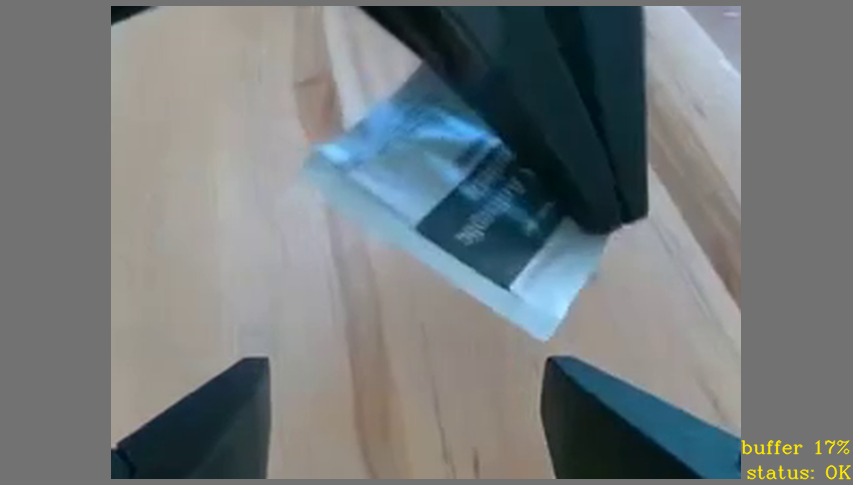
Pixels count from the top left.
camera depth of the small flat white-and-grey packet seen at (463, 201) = 5.2 inches
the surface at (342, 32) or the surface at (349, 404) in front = the surface at (349, 404)
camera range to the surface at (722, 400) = 6.5 inches
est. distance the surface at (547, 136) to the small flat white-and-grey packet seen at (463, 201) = 0.8 inches
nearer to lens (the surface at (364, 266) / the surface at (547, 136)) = the surface at (547, 136)
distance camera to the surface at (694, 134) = 8.9 inches
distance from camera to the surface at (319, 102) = 9.8 inches
